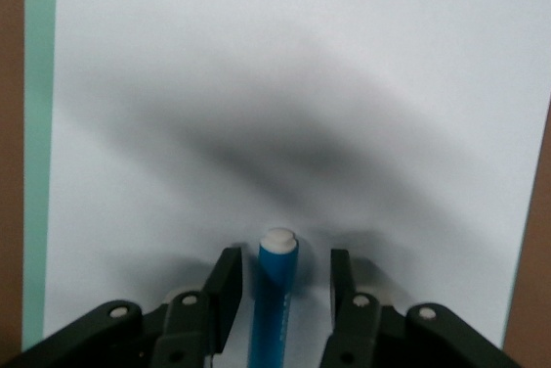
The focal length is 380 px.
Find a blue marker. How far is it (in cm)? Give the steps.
Pixel: (276, 290)
Edges: (254, 296), (290, 301)
Apparent size = sqrt((290 - 254)^2 + (301 - 296)^2) = 36 px
Actual size: about 1.6 cm
Distance = focal length * actual size / apparent size = 380 * 1.6 / 36 = 16.9 cm
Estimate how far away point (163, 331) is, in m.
0.10
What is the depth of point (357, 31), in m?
0.16
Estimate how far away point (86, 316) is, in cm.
10.7
